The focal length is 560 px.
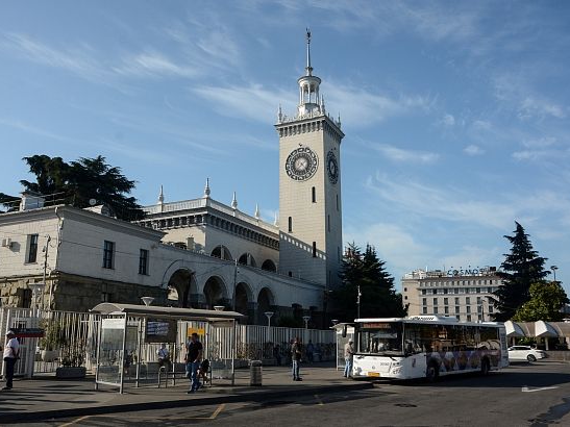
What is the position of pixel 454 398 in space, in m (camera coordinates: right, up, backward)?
(4.91, -5.35, -16.10)

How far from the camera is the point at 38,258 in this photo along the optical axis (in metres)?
29.6

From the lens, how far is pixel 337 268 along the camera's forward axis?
204 ft

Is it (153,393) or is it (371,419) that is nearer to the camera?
(371,419)

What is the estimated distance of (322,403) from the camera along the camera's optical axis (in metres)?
14.6

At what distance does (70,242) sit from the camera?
29.5 m

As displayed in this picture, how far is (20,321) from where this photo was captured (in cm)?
1867

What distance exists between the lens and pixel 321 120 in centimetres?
6086

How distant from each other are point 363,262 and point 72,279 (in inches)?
1395

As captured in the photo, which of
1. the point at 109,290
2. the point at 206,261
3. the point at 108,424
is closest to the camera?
the point at 108,424

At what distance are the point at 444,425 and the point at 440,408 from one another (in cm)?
273

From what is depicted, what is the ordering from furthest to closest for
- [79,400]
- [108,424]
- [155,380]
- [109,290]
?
[109,290] > [155,380] > [79,400] > [108,424]

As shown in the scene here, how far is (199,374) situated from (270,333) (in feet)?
56.0

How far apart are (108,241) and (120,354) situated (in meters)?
16.8

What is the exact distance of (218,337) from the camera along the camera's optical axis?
21.0 metres

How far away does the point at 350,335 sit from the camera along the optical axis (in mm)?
22466

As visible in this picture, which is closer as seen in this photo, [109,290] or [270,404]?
[270,404]

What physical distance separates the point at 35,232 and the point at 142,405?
1992cm

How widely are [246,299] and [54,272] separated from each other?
23766 millimetres

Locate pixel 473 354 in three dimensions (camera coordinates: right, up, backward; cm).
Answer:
(850, -637, -2512)

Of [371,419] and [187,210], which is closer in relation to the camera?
[371,419]

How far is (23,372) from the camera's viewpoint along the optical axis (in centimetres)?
1878

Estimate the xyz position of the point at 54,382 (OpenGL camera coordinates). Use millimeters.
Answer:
(-7453, -5480, -17892)
